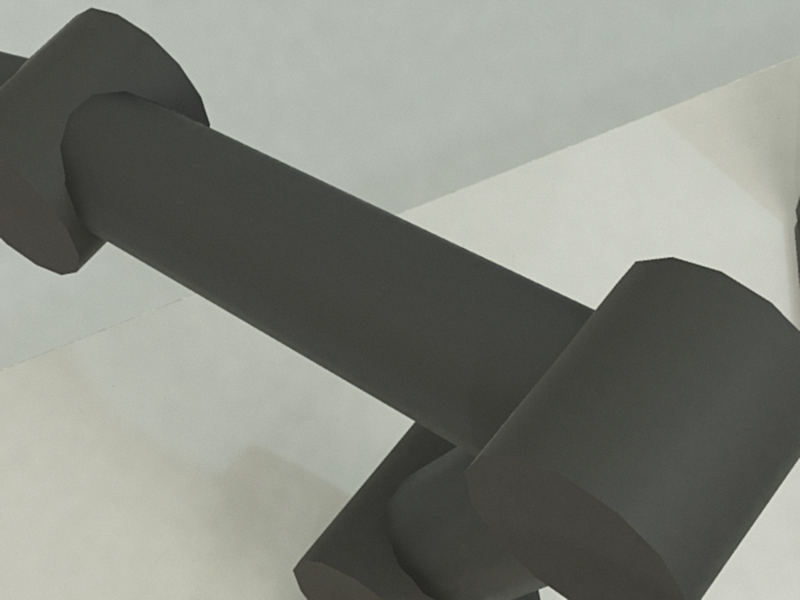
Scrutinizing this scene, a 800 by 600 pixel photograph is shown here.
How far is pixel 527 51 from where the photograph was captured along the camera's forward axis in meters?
2.002

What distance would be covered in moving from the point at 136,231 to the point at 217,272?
59 millimetres

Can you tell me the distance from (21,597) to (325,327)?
0.310 meters

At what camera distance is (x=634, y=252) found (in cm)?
101.3

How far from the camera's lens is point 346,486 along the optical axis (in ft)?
3.064

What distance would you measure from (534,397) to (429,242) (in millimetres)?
106

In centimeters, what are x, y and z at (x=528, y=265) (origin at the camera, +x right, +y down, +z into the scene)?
(7.3, -1.9, 100.7)

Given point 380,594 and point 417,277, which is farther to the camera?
point 380,594

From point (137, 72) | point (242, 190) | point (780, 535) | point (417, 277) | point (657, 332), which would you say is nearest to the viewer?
point (657, 332)

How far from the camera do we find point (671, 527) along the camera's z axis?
552 mm

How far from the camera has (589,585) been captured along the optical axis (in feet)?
1.965

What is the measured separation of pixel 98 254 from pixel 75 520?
0.954 meters

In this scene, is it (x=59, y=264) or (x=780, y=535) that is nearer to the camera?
(x=59, y=264)

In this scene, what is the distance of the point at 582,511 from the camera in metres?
0.560

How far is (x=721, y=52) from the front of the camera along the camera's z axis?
201.0cm

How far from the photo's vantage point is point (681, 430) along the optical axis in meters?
0.561

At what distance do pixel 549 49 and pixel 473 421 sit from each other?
1.428 meters

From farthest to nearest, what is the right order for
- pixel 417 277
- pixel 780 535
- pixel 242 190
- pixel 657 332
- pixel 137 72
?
pixel 780 535 > pixel 137 72 > pixel 242 190 > pixel 417 277 > pixel 657 332

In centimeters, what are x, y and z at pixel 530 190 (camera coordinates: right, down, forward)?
(7.6, -6.3, 103.3)

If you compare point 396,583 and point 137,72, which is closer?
point 396,583

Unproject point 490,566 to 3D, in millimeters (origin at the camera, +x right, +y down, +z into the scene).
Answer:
(35, 102, 682)

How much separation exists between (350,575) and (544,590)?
7.30 inches

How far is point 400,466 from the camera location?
2.581 feet
